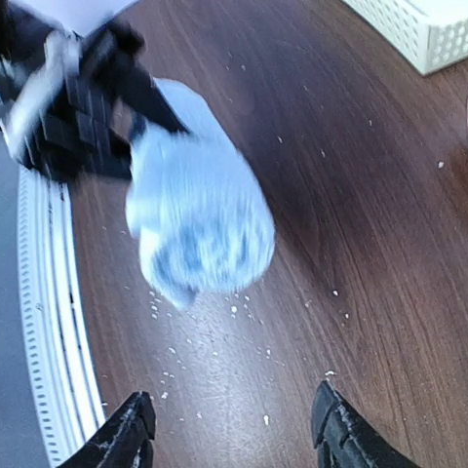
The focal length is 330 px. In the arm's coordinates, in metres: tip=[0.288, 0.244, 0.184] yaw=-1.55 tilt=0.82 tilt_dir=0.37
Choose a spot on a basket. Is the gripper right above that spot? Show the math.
Basket: pixel (434, 41)
Spot straight below the gripper: (310, 366)
Offset right in the image: about 0.159 m
Offset up in the image: about 0.258 m
Image right, in the arm's axes = (cos(yaw), sin(yaw)) = (cos(-1.55), sin(-1.55)) = (0.021, -1.000)
Image up, in the arm's axes = (-sin(yaw), cos(yaw)) = (1.000, 0.021)
Move = offset right * image right + offset up * image up = 0.159 * (0.021, -1.000) + 0.258 * (1.000, 0.021) = (0.261, -0.154) m
Goal = tip + move = (0.288, 0.244) + (0.261, -0.154) = (0.549, 0.090) m
Distance to move = sqrt(0.261^2 + (-0.154)^2) = 0.303 m
Lined up (within 0.02 m)? 0.303 >= 0.02, so no
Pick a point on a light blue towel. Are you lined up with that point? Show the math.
Light blue towel: pixel (200, 219)
Spot straight below the gripper: (310, 366)
Offset right in the image: about -0.024 m
Offset up in the image: about 0.076 m
Image right, in the arm's axes = (cos(yaw), sin(yaw)) = (cos(-1.55), sin(-1.55)) = (0.021, -1.000)
Image up, in the arm's axes = (-sin(yaw), cos(yaw)) = (1.000, 0.021)
Move = offset right * image right + offset up * image up = -0.024 * (0.021, -1.000) + 0.076 * (1.000, 0.021) = (0.075, 0.026) m
Goal = tip + move = (0.288, 0.244) + (0.075, 0.026) = (0.363, 0.270) m
Distance to move = sqrt(0.075^2 + 0.026^2) = 0.079 m
Lined up (within 0.02 m)? 0.079 >= 0.02, so no
